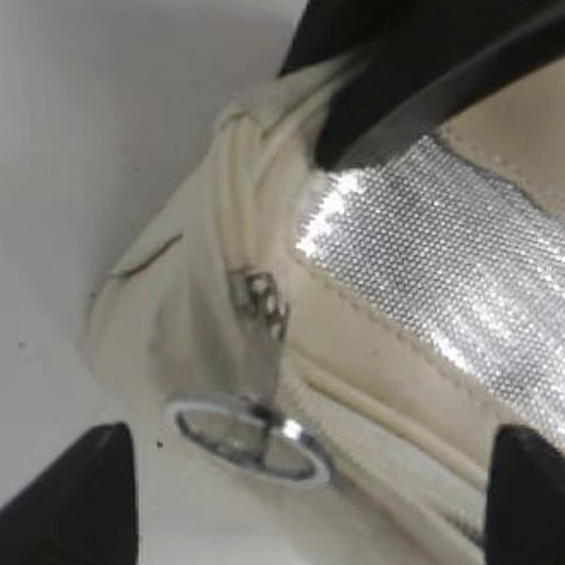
Would the hand remain short of the bag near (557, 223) following a 3 cm forward move along its axis? (Y/N) Y
For the bag, what's the left/right correction for the gripper? (Unit: centimeters) 5.0 cm to the right
